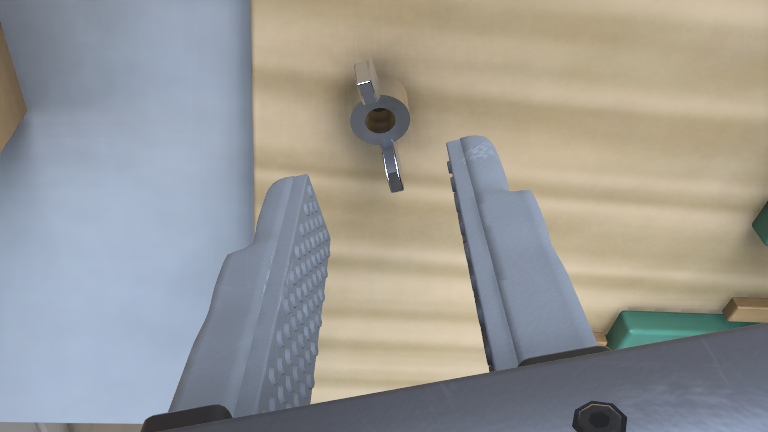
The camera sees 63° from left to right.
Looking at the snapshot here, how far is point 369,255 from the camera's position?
0.755ft

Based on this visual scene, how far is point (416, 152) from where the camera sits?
19.9 cm

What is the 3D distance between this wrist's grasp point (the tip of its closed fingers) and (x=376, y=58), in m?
0.045

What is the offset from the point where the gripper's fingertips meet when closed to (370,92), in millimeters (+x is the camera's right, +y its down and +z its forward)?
(-4, -26, 6)

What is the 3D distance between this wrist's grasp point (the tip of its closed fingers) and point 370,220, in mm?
66

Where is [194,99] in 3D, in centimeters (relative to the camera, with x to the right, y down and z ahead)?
(-5.9, -3.6, 19.5)

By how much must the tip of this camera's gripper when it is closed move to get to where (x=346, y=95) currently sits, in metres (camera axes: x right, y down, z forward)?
(-0.011, -0.030, 0.030)

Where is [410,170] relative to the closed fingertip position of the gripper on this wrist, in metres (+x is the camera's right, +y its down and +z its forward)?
(0.008, -0.009, 0.051)

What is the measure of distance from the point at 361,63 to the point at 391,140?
0.093 ft

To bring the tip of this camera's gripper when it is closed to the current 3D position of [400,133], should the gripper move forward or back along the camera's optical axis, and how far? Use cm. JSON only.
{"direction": "forward", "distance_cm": 2.7}

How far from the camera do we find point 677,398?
57 mm

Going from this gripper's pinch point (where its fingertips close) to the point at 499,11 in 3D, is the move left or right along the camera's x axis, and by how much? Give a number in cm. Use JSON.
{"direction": "right", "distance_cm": 3.1}

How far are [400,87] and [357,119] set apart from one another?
16 millimetres

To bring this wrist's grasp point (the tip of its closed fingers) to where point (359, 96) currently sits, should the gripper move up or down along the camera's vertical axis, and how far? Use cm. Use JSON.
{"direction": "up", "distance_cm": 2.8}

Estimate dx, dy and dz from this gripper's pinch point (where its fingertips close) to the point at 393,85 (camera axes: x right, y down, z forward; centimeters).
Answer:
(0.2, -3.1, 2.4)

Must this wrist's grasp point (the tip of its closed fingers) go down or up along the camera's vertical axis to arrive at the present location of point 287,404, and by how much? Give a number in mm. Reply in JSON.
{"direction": "down", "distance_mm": 36}

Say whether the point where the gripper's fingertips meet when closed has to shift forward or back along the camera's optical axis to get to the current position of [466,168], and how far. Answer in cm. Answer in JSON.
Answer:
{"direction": "back", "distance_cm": 2.1}

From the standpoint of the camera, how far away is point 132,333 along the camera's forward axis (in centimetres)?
27.3

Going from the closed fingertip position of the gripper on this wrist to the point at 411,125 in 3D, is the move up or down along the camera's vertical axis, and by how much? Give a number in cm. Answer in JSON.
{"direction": "up", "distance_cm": 2.2}
